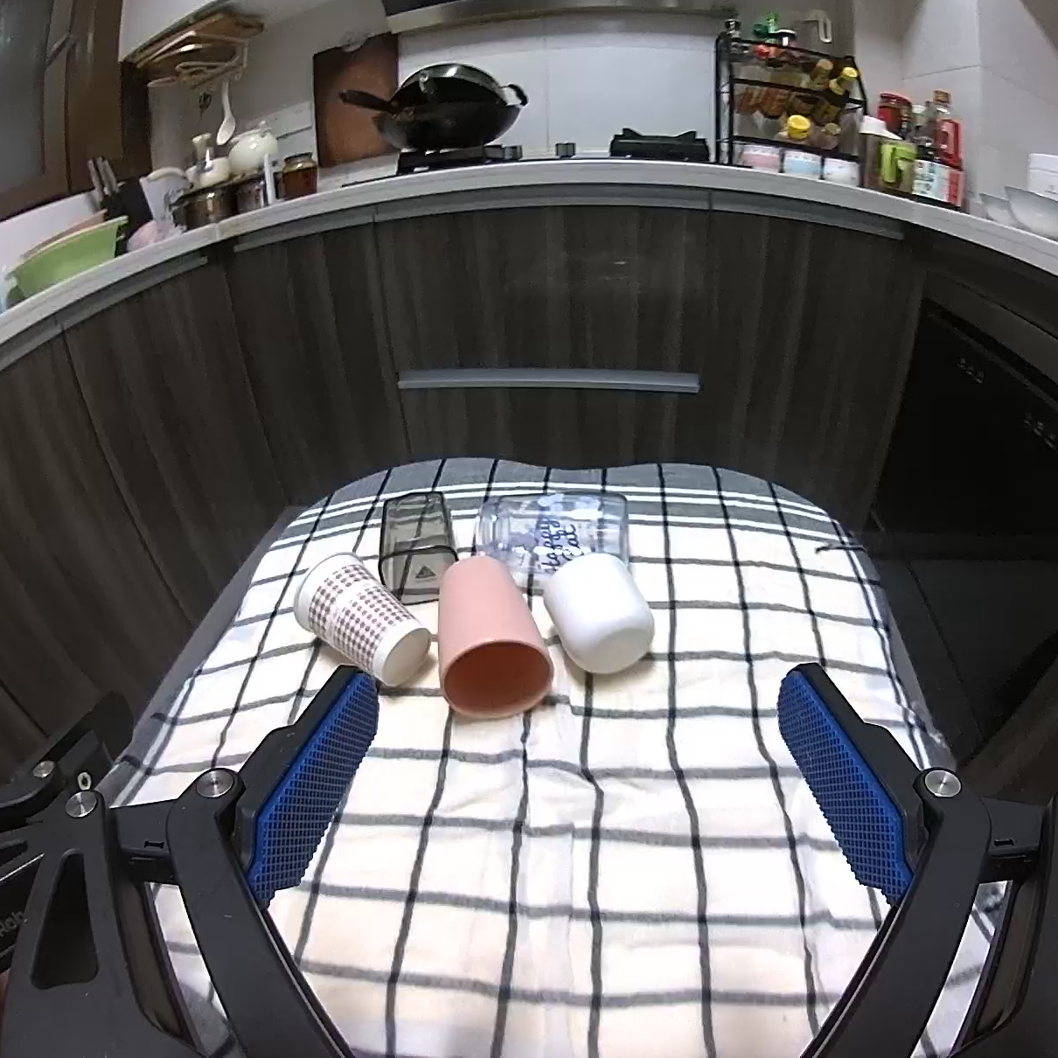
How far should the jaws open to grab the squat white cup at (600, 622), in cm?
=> Approximately 6.4 cm.
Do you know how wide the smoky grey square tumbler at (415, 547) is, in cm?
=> Around 6.1 cm, I'd say.
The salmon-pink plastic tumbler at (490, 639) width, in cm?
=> roughly 6.4 cm
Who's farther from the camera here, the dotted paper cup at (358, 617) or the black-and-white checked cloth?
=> Farther: the dotted paper cup
